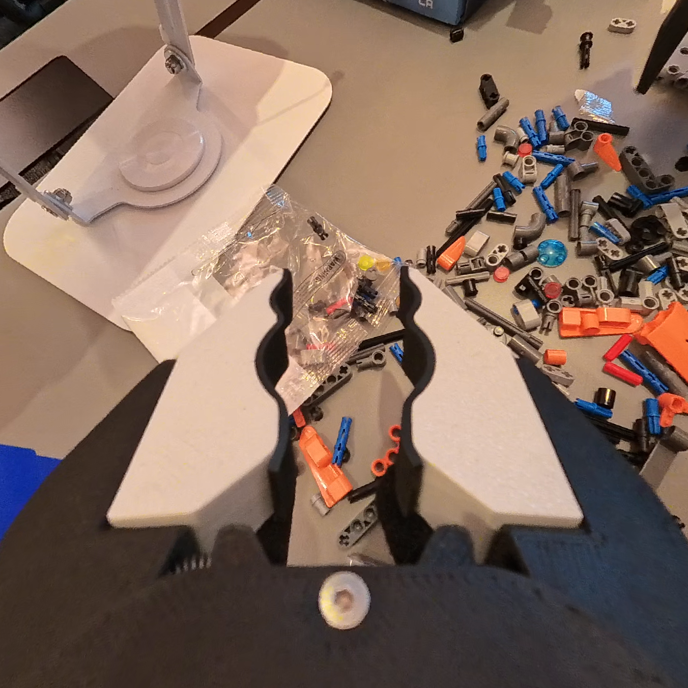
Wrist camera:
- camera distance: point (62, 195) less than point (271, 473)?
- No
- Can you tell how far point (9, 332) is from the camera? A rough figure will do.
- 0.27 m
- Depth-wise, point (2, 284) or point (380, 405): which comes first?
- Point (380, 405)
